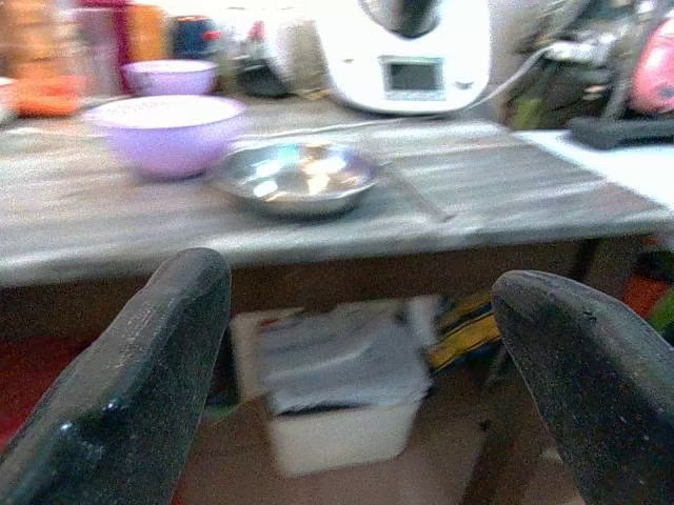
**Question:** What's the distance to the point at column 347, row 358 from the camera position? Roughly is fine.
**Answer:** ~84 cm

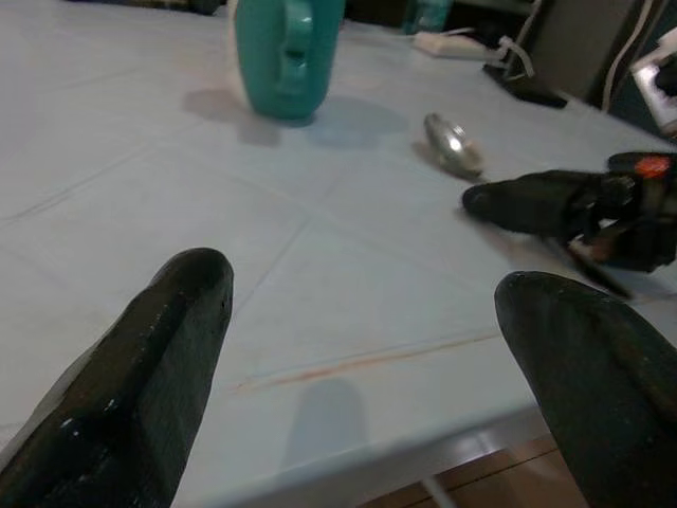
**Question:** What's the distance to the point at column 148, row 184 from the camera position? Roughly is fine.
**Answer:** ~23 cm

